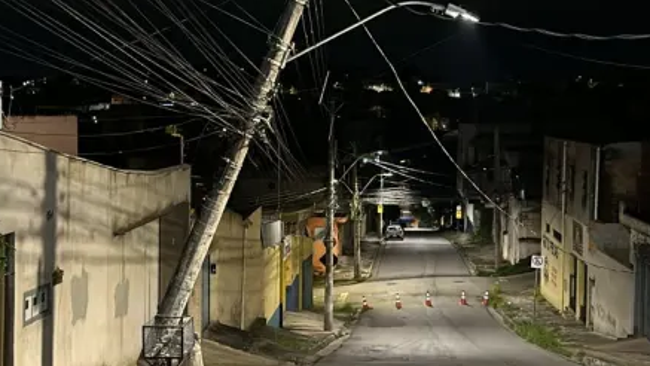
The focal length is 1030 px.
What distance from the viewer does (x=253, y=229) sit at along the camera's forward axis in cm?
3186

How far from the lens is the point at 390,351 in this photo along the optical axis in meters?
29.8

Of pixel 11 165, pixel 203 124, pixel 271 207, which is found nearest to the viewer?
pixel 11 165

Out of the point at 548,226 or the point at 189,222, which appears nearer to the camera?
the point at 189,222

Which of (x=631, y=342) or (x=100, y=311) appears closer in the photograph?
(x=100, y=311)

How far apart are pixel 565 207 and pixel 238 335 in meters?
22.3

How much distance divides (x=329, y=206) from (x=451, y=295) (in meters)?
22.7

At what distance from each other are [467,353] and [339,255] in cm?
3730

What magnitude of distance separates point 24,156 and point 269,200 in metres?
23.2

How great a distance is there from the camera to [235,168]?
525 inches

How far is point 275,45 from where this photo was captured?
12.7m

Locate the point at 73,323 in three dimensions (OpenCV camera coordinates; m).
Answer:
(-3.59, 2.01, 14.79)

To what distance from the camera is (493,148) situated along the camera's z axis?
75.2 m

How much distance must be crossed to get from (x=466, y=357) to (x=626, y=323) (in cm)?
775

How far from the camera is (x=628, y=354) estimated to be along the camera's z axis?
26.3 metres

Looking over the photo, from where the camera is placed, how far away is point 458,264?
70241 mm

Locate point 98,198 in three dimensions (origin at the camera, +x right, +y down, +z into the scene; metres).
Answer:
(-3.49, 0.24, 15.99)

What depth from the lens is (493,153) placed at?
73350 mm

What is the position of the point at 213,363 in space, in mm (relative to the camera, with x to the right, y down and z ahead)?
(-2092, 3393, 19397)

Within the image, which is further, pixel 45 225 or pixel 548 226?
pixel 548 226

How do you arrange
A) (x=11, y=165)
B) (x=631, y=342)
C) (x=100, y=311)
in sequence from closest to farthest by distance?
(x=11, y=165) < (x=100, y=311) < (x=631, y=342)

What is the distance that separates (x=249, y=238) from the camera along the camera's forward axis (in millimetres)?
31287

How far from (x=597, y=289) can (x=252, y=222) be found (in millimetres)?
13950
